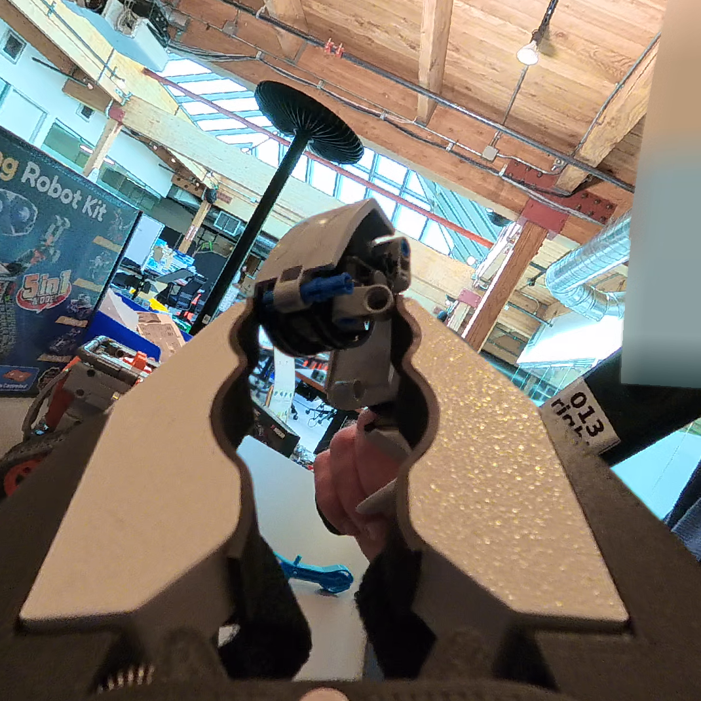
1. Distance of the spot at (352, 549) from the lens in centimeters? Tell me briefly.
It's roughly 60.8 cm from the lens.
2. Which is further into the scene, the spot at (484, 619) or the small grey assembly at (331, 274)? Tell me briefly.
The small grey assembly at (331, 274) is the farther one.
3. Estimate the real-world distance between the spot at (352, 549) and the small grey assembly at (331, 274). Measure in centimeters. Tell me briefly.
Somewhere around 53.5 cm.
4. The spot at (536, 632) or the spot at (444, 26), which one's closer? Tell me briefly.
The spot at (536, 632), it seems.
5. Please report the distance between the lens and the spot at (248, 622). Measure in centimeters. Tell me briefly.
It's about 16.5 cm away.
6. Need the farther of the spot at (388, 567) and the spot at (354, 284) from the camera. Tell me briefly.
The spot at (388, 567) is further away.
7. Now find how far the spot at (444, 26) is from the spot at (248, 622). Measure in centimeters. Tell me briefly.
Around 396.3 cm.
